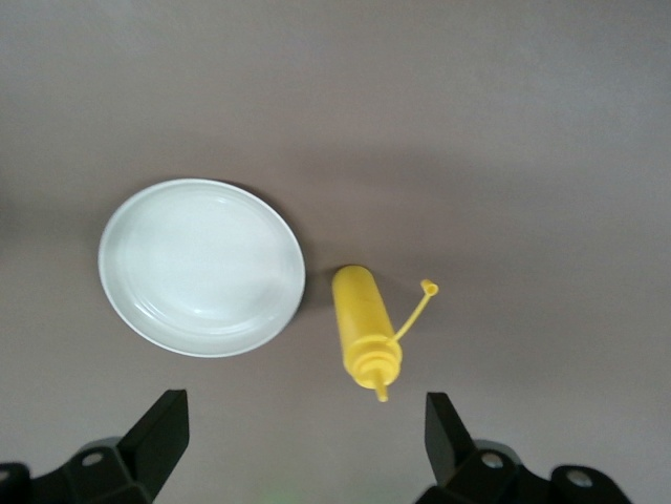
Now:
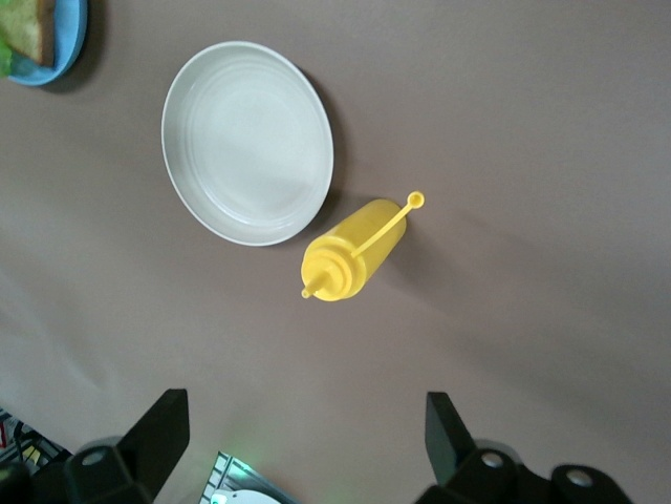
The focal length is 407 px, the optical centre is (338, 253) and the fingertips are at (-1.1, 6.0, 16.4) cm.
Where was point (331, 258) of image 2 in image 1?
[376, 356]
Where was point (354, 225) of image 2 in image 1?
[364, 312]
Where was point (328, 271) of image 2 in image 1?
[380, 367]
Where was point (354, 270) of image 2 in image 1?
[394, 354]
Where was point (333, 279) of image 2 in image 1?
[386, 371]
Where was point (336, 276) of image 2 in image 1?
[387, 368]
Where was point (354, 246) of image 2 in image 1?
[387, 337]
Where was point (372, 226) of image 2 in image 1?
[375, 305]
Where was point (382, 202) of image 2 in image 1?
[349, 270]
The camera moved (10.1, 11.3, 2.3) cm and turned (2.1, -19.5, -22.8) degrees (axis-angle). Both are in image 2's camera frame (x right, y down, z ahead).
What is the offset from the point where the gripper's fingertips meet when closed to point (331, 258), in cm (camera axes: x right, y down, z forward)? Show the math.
Match in image 1: (376, 356)
Lens distortion: small
Without the rotation = (376, 356) rotated by (-2.1, 19.5, 22.8) degrees = (471, 416)
Disparity in y = 416 - 258 = 158 px
Pixels from centre = 416 - 253 = 163 px
Depth = (focal length * move down - pixels from centre * move ahead) / disparity = (407 * 11.3 - 163 * 2.3) / 158 = (4599.1 - 374.9) / 158 = 4224.2 / 158 = 26.7 cm
Right of the camera = (x - centre x) * depth / focal length = (331 - 338) * 26.7 / 407 = -0.5 cm
Down from the camera = (y - centre y) * depth / focal length = (258 - 253) * 26.7 / 407 = 0.3 cm
Offset = (right, down, depth) - fingertips = (-0.5, 0.3, 26.7) - (-1.1, 6.0, 16.4) = (0.6, -5.7, 10.3) cm
Is that point where the fingertips would close? no
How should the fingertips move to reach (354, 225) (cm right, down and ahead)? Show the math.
Match in image 1: (364, 312)
Lens distortion: small
Without the rotation = (364, 312) rotated by (-2.1, 19.5, 22.8) degrees = (477, 367)
Disparity in y = 367 - 225 = 142 px
Pixels from centre = 367 - 253 = 114 px
Depth = (focal length * move down - pixels from centre * move ahead) / disparity = (407 * 11.3 - 114 * 2.3) / 142 = (4599.1 - 262.2) / 142 = 4336.9 / 142 = 30.5 cm
Right of the camera = (x - centre x) * depth / focal length = (354 - 338) * 30.5 / 407 = 1.2 cm
Down from the camera = (y - centre y) * depth / focal length = (225 - 253) * 30.5 / 407 = -2.1 cm
Offset = (right, down, depth) - fingertips = (1.2, -2.1, 30.5) - (-1.1, 6.0, 16.4) = (2.3, -8.1, 14.1) cm
Is that point where the fingertips would close? no
